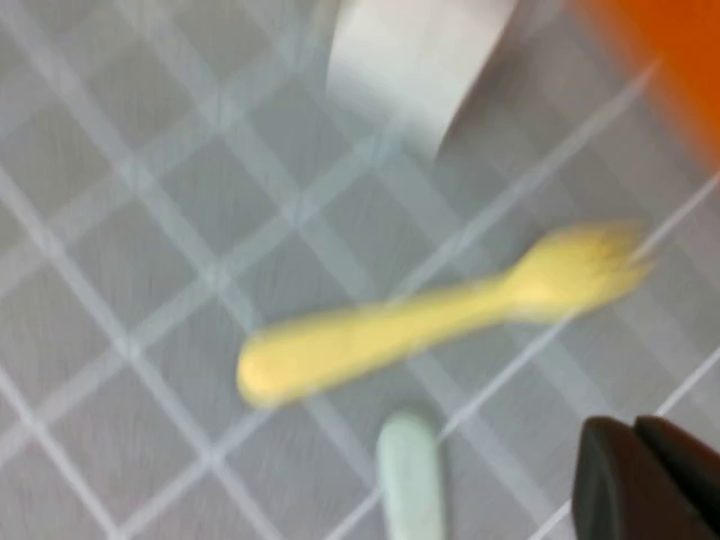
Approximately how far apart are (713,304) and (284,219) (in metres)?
0.170

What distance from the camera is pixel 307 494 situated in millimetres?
240

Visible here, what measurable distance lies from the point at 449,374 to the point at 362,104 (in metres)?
0.109

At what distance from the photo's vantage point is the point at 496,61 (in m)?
0.277

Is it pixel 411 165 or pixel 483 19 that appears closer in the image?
pixel 483 19

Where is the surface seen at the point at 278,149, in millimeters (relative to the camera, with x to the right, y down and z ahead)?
(-31, -53, 265)

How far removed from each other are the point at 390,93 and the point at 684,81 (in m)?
0.117

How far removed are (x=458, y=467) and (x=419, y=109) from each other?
0.133m

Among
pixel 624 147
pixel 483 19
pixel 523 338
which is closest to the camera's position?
pixel 483 19

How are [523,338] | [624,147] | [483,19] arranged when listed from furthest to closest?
[624,147] > [523,338] > [483,19]

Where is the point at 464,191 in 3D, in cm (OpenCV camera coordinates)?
(4.2, -3.7, 26.8)

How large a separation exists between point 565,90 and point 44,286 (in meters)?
0.214

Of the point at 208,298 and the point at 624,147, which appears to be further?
the point at 624,147

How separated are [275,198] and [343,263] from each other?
0.036m

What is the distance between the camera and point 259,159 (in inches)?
10.35

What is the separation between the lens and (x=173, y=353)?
245mm

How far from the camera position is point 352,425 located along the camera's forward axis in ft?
0.806

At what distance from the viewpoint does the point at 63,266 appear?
0.810 ft

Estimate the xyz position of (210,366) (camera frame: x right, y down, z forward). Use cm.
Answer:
(-5.3, 2.9, 24.6)

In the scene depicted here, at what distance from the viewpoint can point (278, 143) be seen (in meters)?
0.265

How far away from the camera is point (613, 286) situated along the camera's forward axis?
254 millimetres

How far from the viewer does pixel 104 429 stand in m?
0.239
